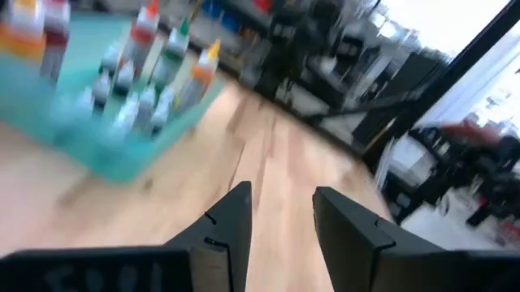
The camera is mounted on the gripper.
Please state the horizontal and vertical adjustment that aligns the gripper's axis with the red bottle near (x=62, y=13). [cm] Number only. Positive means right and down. -20.6, -9.3
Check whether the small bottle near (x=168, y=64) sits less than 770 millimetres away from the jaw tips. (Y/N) Y.
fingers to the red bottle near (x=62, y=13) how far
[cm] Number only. 29.3
